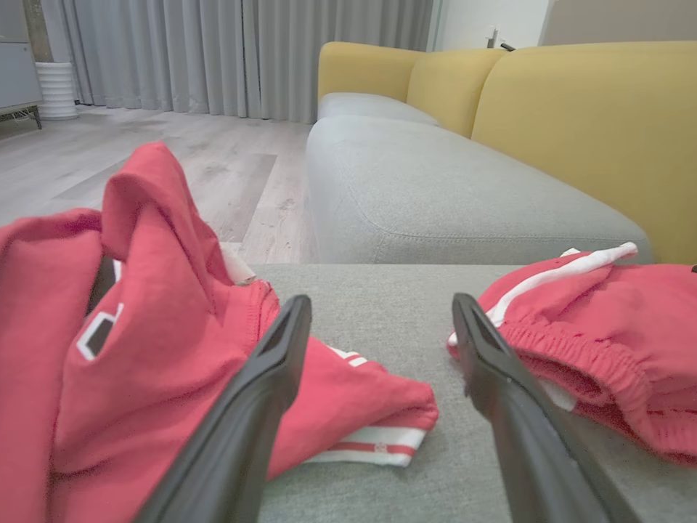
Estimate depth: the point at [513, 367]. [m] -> About 0.073 meters from the camera.
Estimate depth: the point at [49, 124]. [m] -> About 2.401 meters from the camera.
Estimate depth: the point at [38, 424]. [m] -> About 0.113 meters from the camera.
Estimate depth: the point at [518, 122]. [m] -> About 1.132 meters from the camera.
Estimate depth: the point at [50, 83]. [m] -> About 2.402 meters from the camera.
